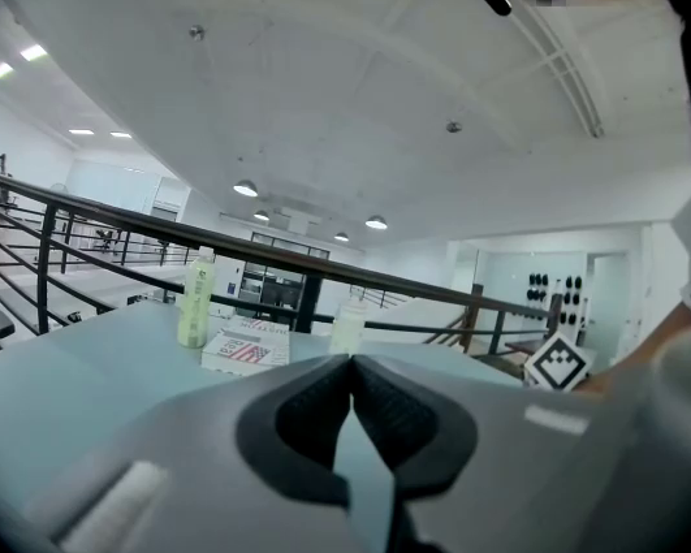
<question>How far does the camera sit from the point at 184,122? Roughly is fine.</question>
<answer>Depth: 2.3 metres.</answer>
<question>How far does the camera sit from the point at 177,275? Roughly is fine.</question>
<answer>3.7 metres.</answer>
<question>Give me the depth of the point at 171,277. Roughly is fine.</question>
<answer>Looks like 3.5 metres.</answer>
<question>camera to the point at 457,158 distance pls
Roughly is fine.</question>
<answer>The point at 457,158 sits about 3.0 metres away.</answer>
